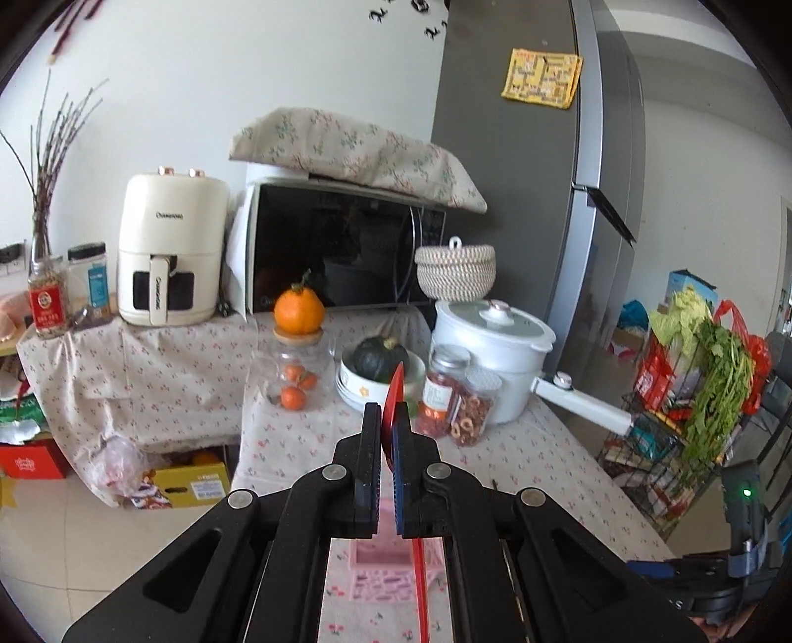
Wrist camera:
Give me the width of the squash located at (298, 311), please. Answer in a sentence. It measures about 77 mm.
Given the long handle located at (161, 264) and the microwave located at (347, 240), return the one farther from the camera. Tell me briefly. Looks like the microwave.
